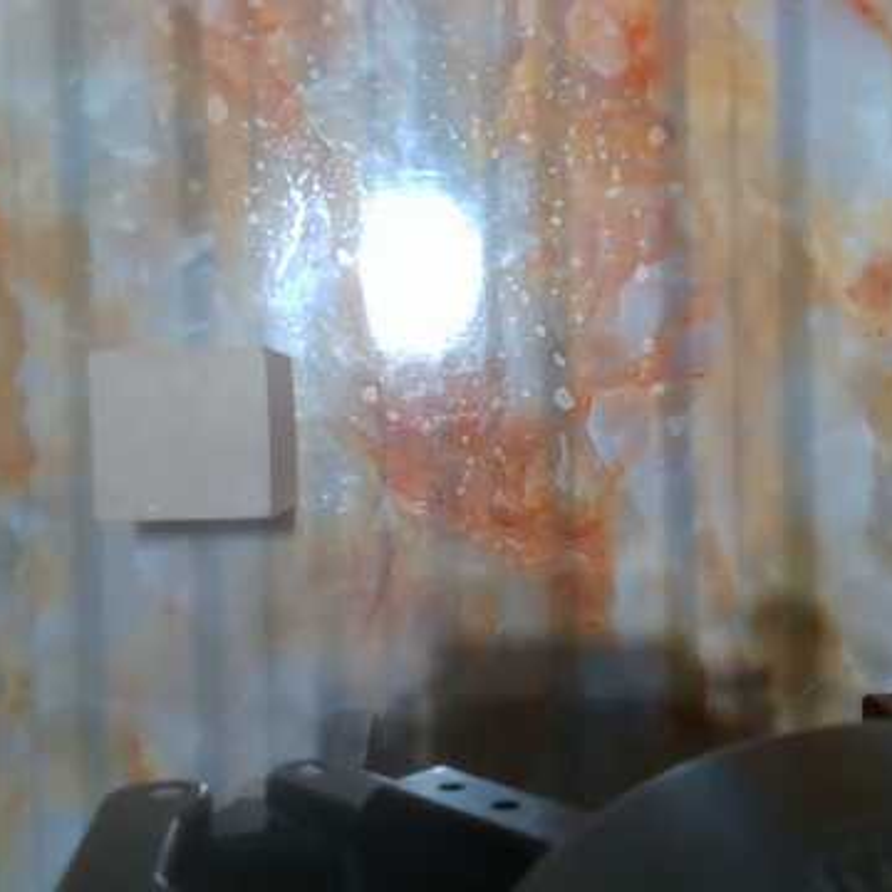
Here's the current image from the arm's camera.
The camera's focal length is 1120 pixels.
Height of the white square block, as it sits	6.2cm
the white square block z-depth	36.8cm
